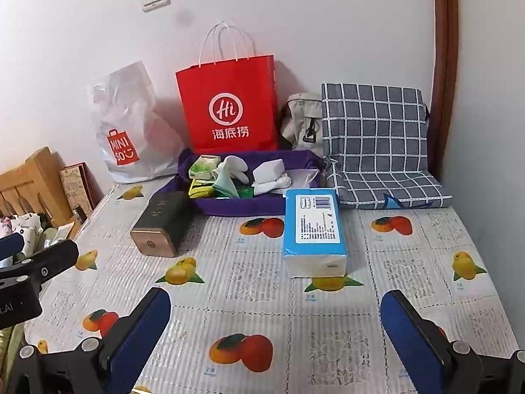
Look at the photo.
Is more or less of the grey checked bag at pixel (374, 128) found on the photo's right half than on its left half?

more

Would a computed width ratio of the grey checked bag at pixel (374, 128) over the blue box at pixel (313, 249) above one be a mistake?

no

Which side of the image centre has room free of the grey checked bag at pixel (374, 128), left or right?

left

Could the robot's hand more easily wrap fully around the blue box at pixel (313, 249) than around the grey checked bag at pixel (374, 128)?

yes

